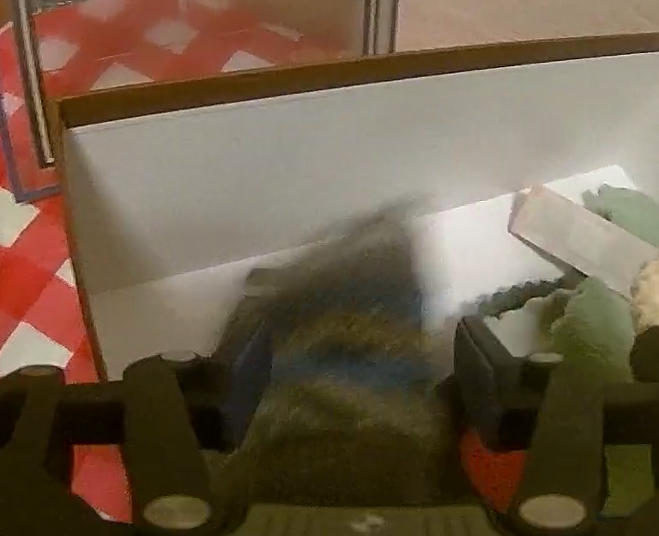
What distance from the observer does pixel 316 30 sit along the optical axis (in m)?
0.316

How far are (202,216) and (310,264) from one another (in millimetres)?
62

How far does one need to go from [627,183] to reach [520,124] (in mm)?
124

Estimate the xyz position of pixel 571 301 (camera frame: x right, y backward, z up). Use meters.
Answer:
(0.102, -0.259, -0.016)

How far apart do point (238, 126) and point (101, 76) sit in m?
0.094

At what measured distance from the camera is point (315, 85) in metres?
0.219

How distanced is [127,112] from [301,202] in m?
0.100

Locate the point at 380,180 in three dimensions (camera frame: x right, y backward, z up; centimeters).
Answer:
(2.3, -28.7, 3.9)

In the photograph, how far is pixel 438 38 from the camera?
38.9cm

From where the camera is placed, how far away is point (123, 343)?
262 millimetres

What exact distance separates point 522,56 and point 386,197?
0.092m

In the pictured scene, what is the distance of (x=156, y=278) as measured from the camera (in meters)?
0.279

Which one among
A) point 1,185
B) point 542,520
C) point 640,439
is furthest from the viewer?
point 1,185

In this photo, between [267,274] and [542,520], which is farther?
[267,274]

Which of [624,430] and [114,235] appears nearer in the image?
[624,430]

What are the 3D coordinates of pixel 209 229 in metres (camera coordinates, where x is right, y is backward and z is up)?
(-0.050, -0.265, 0.015)

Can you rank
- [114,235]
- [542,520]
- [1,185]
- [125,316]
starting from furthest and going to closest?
[1,185]
[125,316]
[114,235]
[542,520]

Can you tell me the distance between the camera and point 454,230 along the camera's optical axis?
333 mm

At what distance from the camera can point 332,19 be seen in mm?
318

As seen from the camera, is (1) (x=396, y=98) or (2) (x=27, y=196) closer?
(1) (x=396, y=98)

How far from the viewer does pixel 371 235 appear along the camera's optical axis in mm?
317

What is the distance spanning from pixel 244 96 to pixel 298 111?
2.3 centimetres

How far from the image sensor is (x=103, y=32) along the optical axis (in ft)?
0.837
